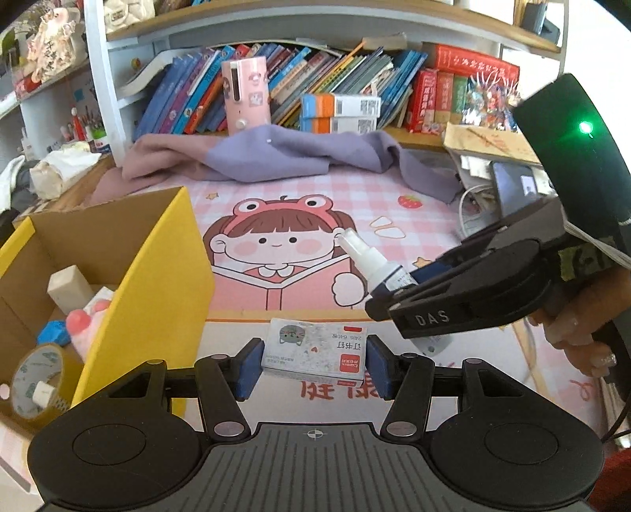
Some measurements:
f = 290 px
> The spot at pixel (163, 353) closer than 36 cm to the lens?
yes
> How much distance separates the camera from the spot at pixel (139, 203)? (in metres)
0.223 m.
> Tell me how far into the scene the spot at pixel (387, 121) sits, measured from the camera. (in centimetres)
It's roughly 55.0 cm from the lens.
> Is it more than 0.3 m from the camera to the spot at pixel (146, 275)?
no
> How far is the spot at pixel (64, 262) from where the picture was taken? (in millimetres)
About 266 mm from the camera.
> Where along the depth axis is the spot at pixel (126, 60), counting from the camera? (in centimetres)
That's 44.0 cm.
